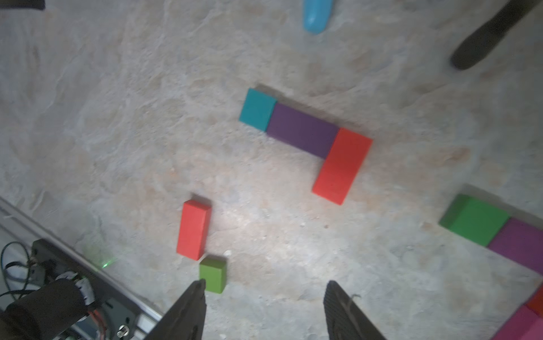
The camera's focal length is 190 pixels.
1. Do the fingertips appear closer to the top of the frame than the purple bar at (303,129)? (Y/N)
N.
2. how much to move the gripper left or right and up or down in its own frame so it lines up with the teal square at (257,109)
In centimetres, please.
Left by 0.8 centimetres, up by 6.1 centimetres.
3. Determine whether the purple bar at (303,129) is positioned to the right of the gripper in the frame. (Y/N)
Y.
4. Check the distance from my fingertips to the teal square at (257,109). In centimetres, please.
14.1 centimetres.
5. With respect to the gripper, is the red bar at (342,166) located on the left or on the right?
Right.
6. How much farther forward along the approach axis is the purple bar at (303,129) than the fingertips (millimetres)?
112 millimetres.
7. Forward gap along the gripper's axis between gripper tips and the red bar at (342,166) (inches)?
3.7 inches.
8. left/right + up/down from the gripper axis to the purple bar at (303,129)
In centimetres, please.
Right by 3.4 centimetres, up by 4.7 centimetres.
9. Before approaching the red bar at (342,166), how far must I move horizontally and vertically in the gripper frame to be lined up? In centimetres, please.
Right by 6.8 centimetres, up by 2.1 centimetres.
